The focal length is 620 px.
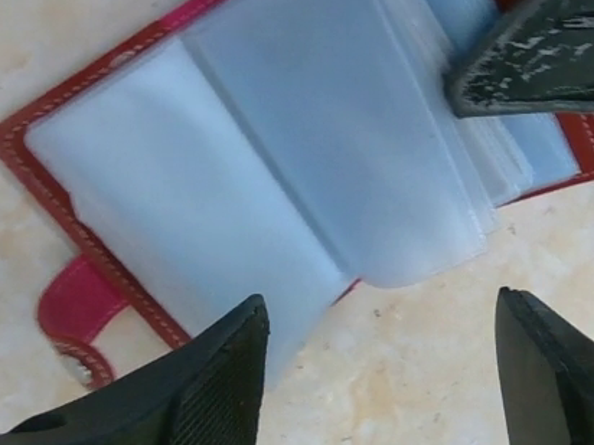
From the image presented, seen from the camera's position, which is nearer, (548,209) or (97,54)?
(97,54)

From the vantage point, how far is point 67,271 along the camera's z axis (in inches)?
7.84

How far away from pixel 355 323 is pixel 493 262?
0.058 meters

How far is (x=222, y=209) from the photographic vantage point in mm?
188

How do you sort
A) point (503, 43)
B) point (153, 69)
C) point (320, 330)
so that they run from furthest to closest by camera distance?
1. point (320, 330)
2. point (153, 69)
3. point (503, 43)

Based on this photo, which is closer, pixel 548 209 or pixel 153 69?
pixel 153 69

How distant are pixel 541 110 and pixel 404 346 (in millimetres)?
103

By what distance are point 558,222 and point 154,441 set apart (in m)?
0.199

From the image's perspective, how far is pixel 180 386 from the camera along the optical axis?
0.305 feet

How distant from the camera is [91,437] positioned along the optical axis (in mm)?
69

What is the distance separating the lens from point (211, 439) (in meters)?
0.097

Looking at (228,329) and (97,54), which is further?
(97,54)

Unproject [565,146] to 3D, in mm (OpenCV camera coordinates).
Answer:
(80, -23, 176)

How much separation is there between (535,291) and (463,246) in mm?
70

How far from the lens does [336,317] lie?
0.715ft

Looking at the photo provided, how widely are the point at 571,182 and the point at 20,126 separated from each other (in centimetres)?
16.2

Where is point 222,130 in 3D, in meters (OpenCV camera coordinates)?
(-0.021, -0.027, 0.186)

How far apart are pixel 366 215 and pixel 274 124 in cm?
3.8

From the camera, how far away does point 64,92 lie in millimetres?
192

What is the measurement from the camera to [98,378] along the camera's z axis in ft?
0.670

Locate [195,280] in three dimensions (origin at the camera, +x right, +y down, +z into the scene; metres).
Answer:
(-0.029, 0.017, 0.191)

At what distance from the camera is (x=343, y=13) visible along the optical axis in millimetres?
162

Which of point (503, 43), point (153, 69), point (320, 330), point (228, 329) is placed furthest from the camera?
point (320, 330)
